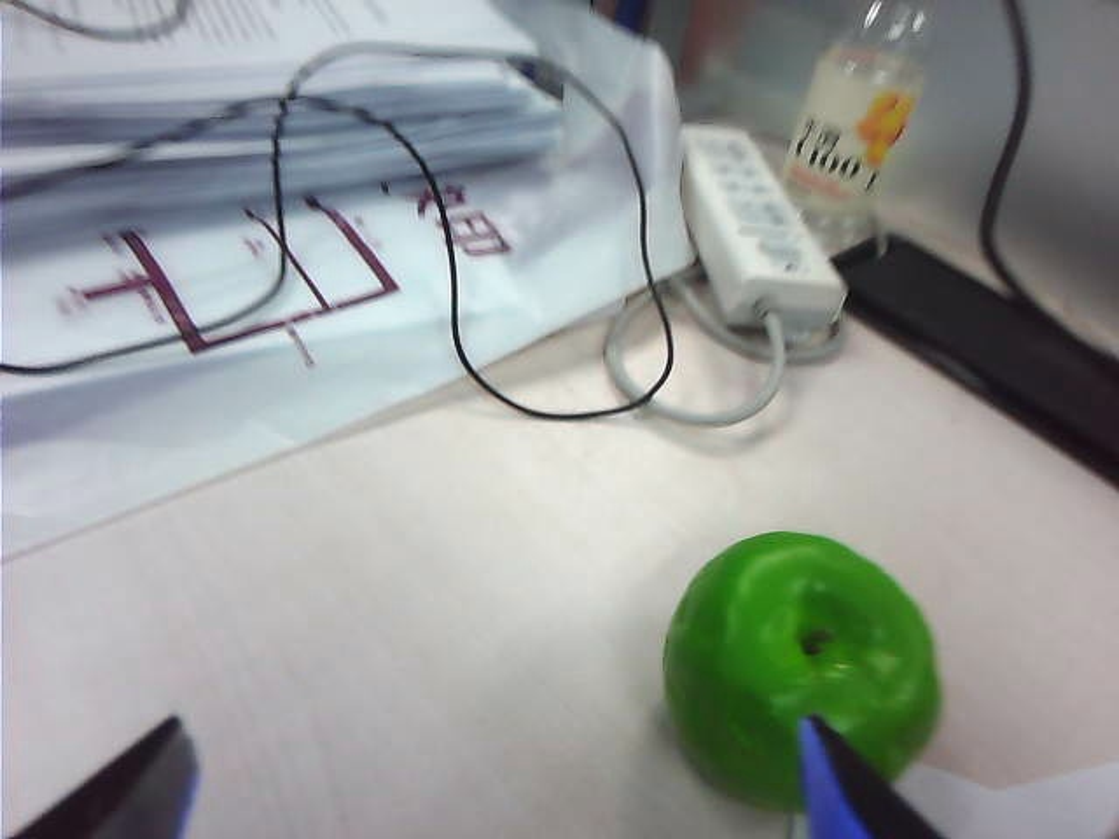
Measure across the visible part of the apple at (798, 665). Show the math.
Real span ≈ 7.9 cm
Opposite edges: (670, 711), (925, 621)
Span in the image = √((925 - 670)² + (711 - 621)²) = 270 px
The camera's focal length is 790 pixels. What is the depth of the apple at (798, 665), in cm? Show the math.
Distance = focal length × real span / span in the image = 790 × 7.9 / 270 = 23.1 cm
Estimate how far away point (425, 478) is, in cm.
33.0
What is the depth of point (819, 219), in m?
0.507
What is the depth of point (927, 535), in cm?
34.8
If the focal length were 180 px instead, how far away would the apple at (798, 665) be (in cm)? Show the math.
Distance = focal length × real span / span in the image = 180 × 7.9 / 270 = 5.3 cm
